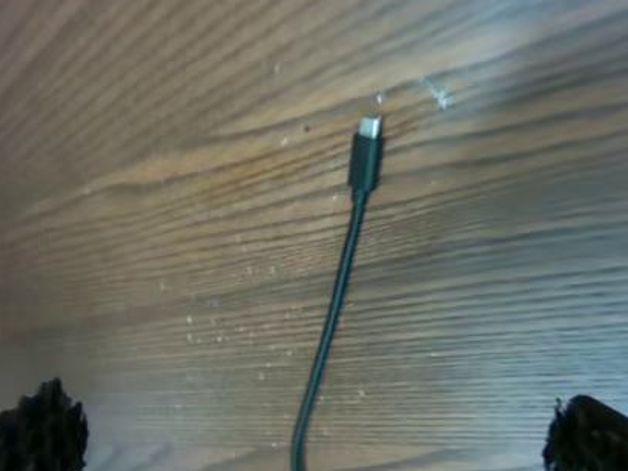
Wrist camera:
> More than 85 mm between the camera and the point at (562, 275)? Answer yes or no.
yes
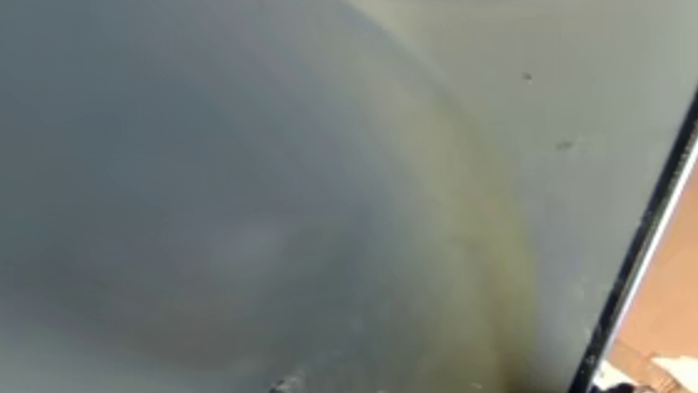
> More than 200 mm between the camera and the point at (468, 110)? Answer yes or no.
no
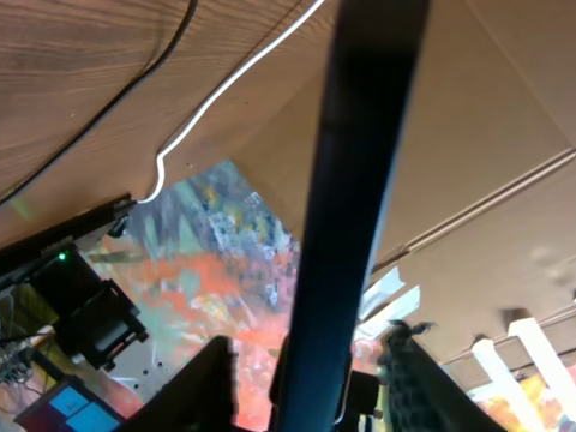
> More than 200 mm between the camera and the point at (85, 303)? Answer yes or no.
yes
